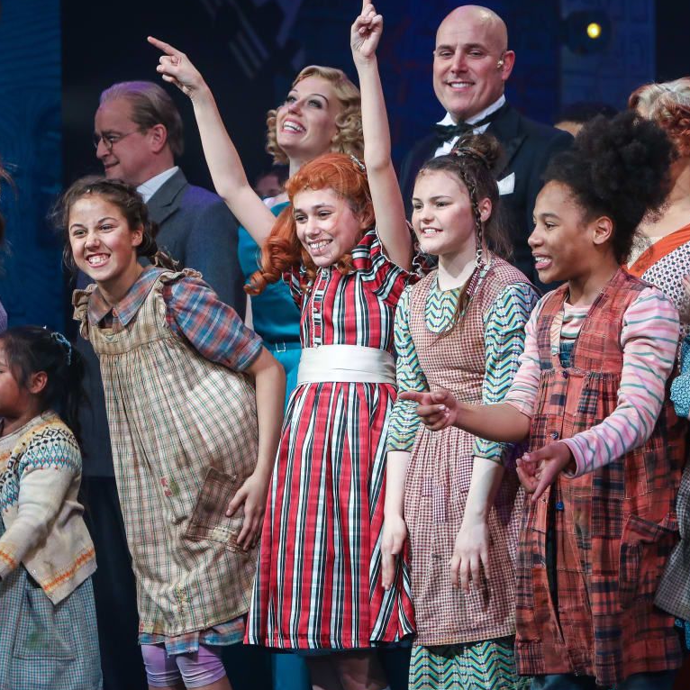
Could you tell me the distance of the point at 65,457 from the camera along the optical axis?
323 inches

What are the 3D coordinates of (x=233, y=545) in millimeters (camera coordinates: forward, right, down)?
(7805, -258, 465)

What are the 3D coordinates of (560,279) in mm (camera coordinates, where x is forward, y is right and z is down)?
(6937, 445, -135)

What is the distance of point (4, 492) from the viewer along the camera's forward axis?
8.21 metres

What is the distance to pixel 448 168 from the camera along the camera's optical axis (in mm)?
7265

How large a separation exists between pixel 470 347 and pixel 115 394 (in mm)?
1224

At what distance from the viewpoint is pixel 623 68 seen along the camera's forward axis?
1193cm

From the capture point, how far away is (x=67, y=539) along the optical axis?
812cm

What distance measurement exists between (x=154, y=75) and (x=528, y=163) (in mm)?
4292

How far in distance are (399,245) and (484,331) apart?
21.2 inches

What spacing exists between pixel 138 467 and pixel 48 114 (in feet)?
14.5

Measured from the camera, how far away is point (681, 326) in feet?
23.1

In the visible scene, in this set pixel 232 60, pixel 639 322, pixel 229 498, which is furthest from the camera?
pixel 232 60

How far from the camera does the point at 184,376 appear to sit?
790 centimetres

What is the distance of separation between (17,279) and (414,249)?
15.5 ft

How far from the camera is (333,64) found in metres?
12.3

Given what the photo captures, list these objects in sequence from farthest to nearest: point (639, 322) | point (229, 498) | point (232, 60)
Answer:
point (232, 60), point (229, 498), point (639, 322)

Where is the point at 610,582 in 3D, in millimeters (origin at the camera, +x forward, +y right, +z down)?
(6533, 515, 461)

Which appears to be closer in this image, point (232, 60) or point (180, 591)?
point (180, 591)

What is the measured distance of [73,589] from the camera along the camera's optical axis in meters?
8.06

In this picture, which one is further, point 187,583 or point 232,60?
point 232,60

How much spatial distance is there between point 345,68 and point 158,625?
496cm

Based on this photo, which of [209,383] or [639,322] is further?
[209,383]
